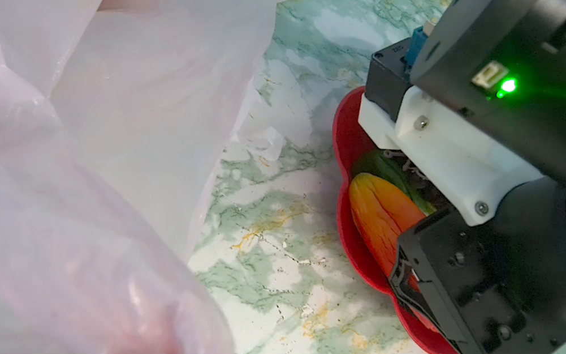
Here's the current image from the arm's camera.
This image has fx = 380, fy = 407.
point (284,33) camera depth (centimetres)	36.7
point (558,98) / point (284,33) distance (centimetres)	29.6
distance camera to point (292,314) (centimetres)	30.3
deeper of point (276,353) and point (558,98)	point (276,353)
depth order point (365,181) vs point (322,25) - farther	point (322,25)
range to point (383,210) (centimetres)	28.8
